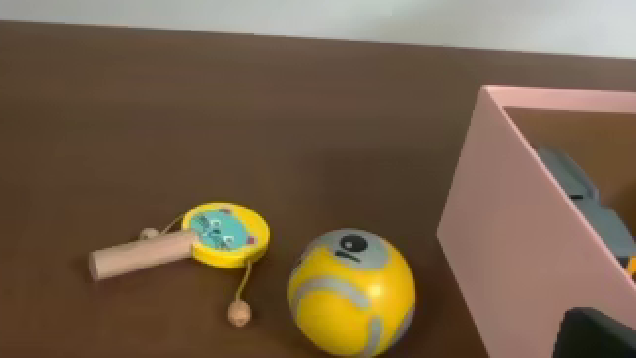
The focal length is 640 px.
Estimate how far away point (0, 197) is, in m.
0.379
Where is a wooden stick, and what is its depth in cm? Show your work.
Location: (132, 256)
Opposite edges: (88, 267), (193, 241)
Apparent size = √((193 - 88)² + (267 - 241)²) = 108 px
Physical size ≈ 5.6 cm
Depth = focal length × physical size / apparent size = 640 × 5.6 / 108 = 33.2 cm
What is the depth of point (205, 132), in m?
0.462
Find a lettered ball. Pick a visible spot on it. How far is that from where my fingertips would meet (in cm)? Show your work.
Where the fingertips would meet: at (249, 345), depth ≈ 9.5 cm
Lettered ball: at (353, 286), depth ≈ 27.3 cm
Forward = object depth - fingertip depth = 27.3 - 9.5 = 17.8 cm
Right of the fingertips ≈ 4.2 cm
Down from the fingertips ≈ 3.7 cm
Distance = √(forward² + right² + down²) = √(17.8² + 4.2² + 3.7²) = 18.7 cm
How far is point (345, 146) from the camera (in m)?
0.464
